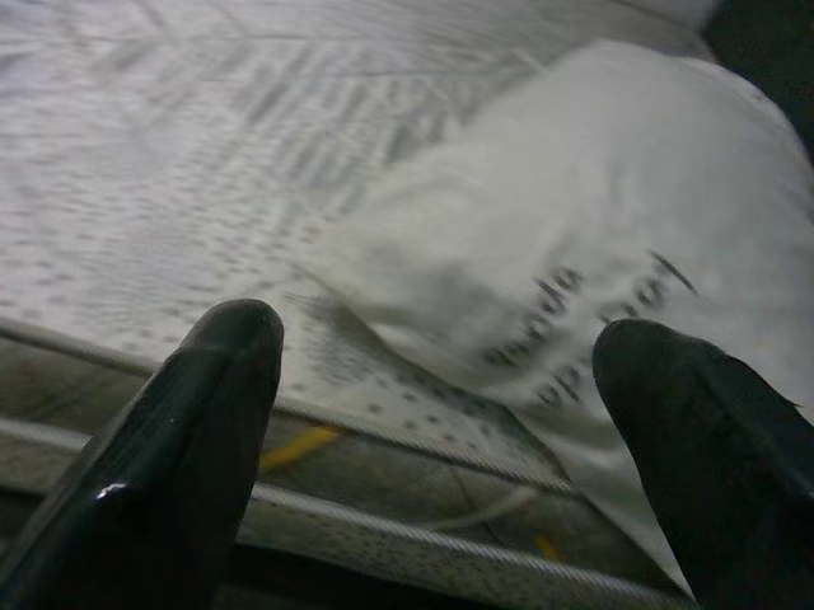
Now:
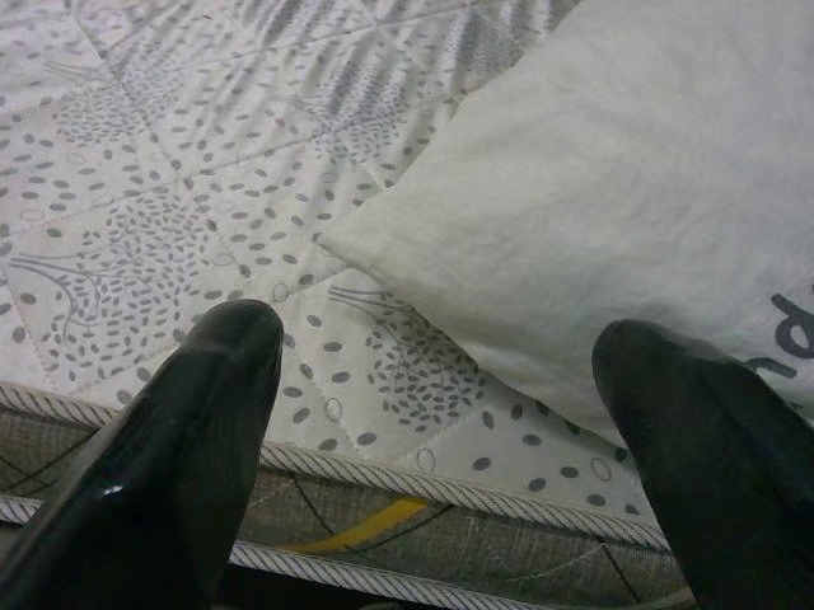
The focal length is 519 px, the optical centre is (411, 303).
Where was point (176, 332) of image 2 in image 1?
[169, 310]
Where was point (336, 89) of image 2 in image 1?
[296, 163]
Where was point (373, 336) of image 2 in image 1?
[309, 324]
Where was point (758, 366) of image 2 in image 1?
[528, 332]
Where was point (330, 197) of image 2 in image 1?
[285, 234]
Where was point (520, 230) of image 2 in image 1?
[404, 251]
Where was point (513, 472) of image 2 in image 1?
[395, 415]
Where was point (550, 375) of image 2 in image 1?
[419, 345]
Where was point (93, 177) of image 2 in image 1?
[115, 202]
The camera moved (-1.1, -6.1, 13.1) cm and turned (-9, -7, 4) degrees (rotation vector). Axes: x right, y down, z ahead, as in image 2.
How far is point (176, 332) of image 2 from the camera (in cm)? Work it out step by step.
In image 1: (169, 310)
Lens distortion: small
Without the rotation = (169, 310) rotated by (9, 7, -4) degrees = (239, 244)
Shift in y = 244 - 332 = -88 px
Pixels from centre = 244 - 303 = -59 px
Depth = (focal length * move down - pixels from centre * move ahead) / shift = (519 * (-6.1) - (-59) * 13.1) / (-88) = (-3165.9 - (-772.9)) / (-88) = -2393 / (-88) = 27.2 cm
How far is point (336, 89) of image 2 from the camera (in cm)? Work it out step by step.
In image 1: (296, 163)
Lens distortion: small
Without the rotation = (296, 163) rotated by (9, 7, -4) degrees = (344, 82)
Shift in x = 344 - 336 = 8 px, too small to triangulate
Depth ~ 38.0 cm
